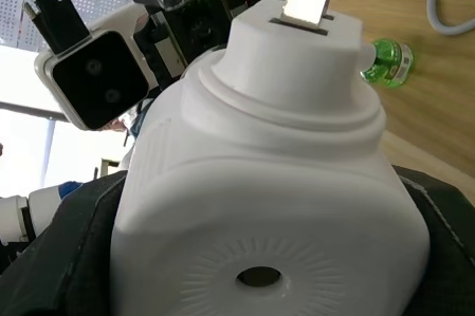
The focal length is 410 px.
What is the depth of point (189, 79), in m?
0.077
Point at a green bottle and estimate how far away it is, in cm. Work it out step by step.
Location: (390, 70)
Edges: (383, 84), (394, 40)
Apparent size = sqrt((394 - 383)**2 + (84 - 40)**2) = 45 px
Real size ~ 4.4 cm
Distance = focal length * real size / apparent size = 410 * 4.4 / 45 = 40.1 cm
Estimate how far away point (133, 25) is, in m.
0.207
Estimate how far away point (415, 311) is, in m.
0.080
